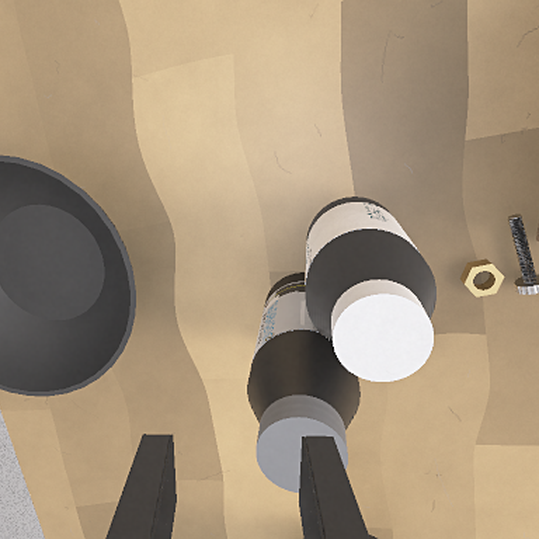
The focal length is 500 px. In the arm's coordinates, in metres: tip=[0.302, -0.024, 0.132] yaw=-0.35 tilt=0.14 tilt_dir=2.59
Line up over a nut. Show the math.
Nut: pixel (489, 284)
Spot straight below the gripper: (278, 261)
Error right in the picture ~ 0.108 m
Error up in the picture ~ -0.006 m
Picture right, in the arm's axes = (cos(yaw), sin(yaw)) = (cos(-0.35), sin(-0.35)) = (0.939, -0.343)
Picture up, in the arm's axes = (-sin(yaw), cos(yaw)) = (0.343, 0.939)
Move = error right * picture right + error up * picture up = 0.108 * (0.939, -0.343) + (-0.006) * (0.343, 0.939) = (0.099, -0.043) m
Target = tip + move = (0.302, -0.024) + (0.099, -0.043) = (0.401, -0.067) m
Distance to move = sqrt(0.099**2 + (-0.043)**2) = 0.108 m
Lined up before the move (within 0.02 m)? 0.108 >= 0.02, so no
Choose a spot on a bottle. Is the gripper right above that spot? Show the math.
Bottle: pixel (296, 385)
Spot straight below the gripper: (278, 261)
Error right in the picture ~ 0.013 m
Error up in the picture ~ -0.013 m
Picture right, in the arm's axes = (cos(yaw), sin(yaw)) = (cos(-0.35), sin(-0.35)) = (0.939, -0.343)
Picture up, in the arm's axes = (-sin(yaw), cos(yaw)) = (0.343, 0.939)
Move = error right * picture right + error up * picture up = 0.013 * (0.939, -0.343) + (-0.013) * (0.343, 0.939) = (0.008, -0.017) m
Target = tip + move = (0.302, -0.024) + (0.008, -0.017) = (0.310, -0.041) m
Distance to move = sqrt(0.008**2 + (-0.017)**2) = 0.019 m
Lined up (within 0.02 m)? 0.019 < 0.02, so yes
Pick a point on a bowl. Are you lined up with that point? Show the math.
Bowl: pixel (17, 275)
Spot straight below the gripper: (278, 261)
Error right in the picture ~ -0.154 m
Error up in the picture ~ -0.015 m
Picture right, in the arm's axes = (cos(yaw), sin(yaw)) = (cos(-0.35), sin(-0.35)) = (0.939, -0.343)
Picture up, in the arm's axes = (-sin(yaw), cos(yaw)) = (0.343, 0.939)
Move = error right * picture right + error up * picture up = -0.154 * (0.939, -0.343) + (-0.015) * (0.343, 0.939) = (-0.150, 0.039) m
Target = tip + move = (0.302, -0.024) + (-0.150, 0.039) = (0.152, 0.015) m
Distance to move = sqrt((-0.150)**2 + 0.039**2) = 0.155 m
Lined up (within 0.02 m)? 0.155 >= 0.02, so no
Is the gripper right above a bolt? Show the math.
Bolt: pixel (525, 260)
Spot straight below the gripper: (278, 261)
Error right in the picture ~ 0.120 m
Error up in the picture ~ 0.009 m
Picture right, in the arm's axes = (cos(yaw), sin(yaw)) = (cos(-0.35), sin(-0.35)) = (0.939, -0.343)
Picture up, in the arm's axes = (-sin(yaw), cos(yaw)) = (0.343, 0.939)
Move = error right * picture right + error up * picture up = 0.120 * (0.939, -0.343) + 0.009 * (0.343, 0.939) = (0.116, -0.033) m
Target = tip + move = (0.302, -0.024) + (0.116, -0.033) = (0.418, -0.057) m
Distance to move = sqrt(0.116**2 + (-0.033)**2) = 0.121 m
Lined up (within 0.02 m)? 0.121 >= 0.02, so no
